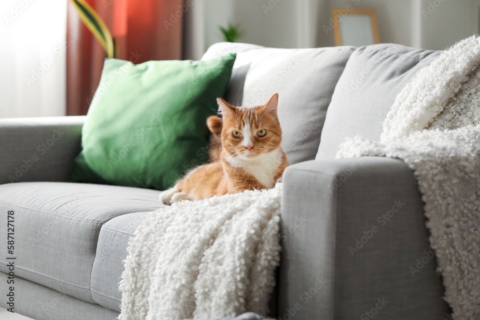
The span of the wooden frame at (353,12) from edge to edge is 0.23 metres.
As for the wooden frame at (353,12) and the green pillow at (150,122), the farther away is the wooden frame.
A string stretched from the ginger cat at (237,155) to the green pillow at (150,122) would measure 0.46 metres.
The camera is separated from the ginger cat at (237,155) by 1.73 metres.
